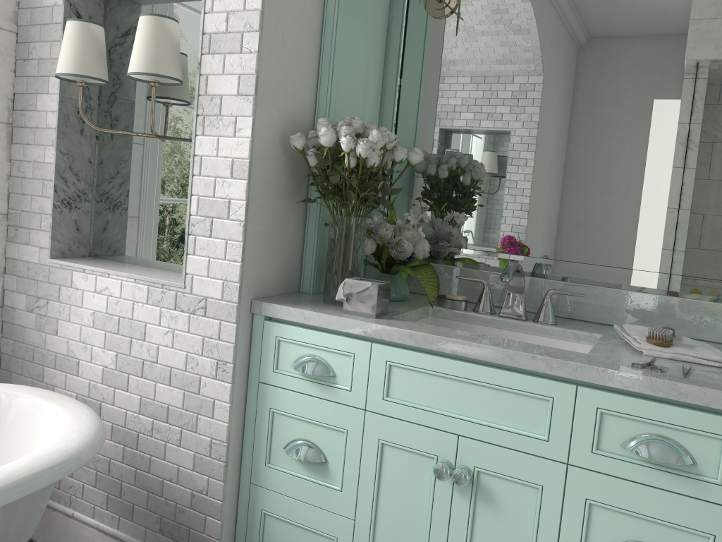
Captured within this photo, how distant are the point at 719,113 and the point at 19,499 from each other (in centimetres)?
239

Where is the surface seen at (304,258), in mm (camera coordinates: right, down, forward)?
(-210, 52, 2336)

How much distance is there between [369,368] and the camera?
1908 millimetres

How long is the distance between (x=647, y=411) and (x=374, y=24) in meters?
1.75

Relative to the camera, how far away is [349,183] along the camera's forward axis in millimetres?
2045

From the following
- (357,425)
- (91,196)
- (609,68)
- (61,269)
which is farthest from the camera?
(91,196)

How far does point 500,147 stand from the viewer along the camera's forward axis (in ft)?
7.96

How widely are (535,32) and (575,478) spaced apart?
62.5 inches

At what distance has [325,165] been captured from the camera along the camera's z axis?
2.07 m

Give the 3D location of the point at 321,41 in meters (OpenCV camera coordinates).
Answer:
(-0.14, -0.74, 2.28)

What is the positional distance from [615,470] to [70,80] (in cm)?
224

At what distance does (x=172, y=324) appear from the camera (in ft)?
7.10

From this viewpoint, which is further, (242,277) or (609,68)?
(609,68)

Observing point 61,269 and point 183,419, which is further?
point 61,269

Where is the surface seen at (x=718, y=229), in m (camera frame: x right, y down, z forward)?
(1.20, -0.05, 2.09)

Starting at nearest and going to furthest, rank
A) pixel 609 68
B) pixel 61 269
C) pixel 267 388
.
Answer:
pixel 267 388 → pixel 609 68 → pixel 61 269

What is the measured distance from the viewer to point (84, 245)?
2.58 meters

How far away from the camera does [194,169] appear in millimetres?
2103

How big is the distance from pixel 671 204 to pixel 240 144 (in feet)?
4.86

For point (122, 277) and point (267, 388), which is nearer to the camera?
point (267, 388)

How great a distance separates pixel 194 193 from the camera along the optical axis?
6.90ft

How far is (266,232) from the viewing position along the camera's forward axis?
2128mm

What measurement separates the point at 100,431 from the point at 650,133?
206 cm
